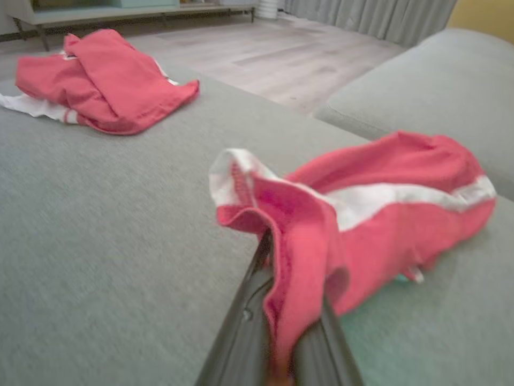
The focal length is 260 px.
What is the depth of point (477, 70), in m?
0.805
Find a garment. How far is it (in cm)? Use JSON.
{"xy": [103, 79], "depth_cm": 28.5}
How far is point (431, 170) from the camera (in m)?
0.218
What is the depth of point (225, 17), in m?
2.694
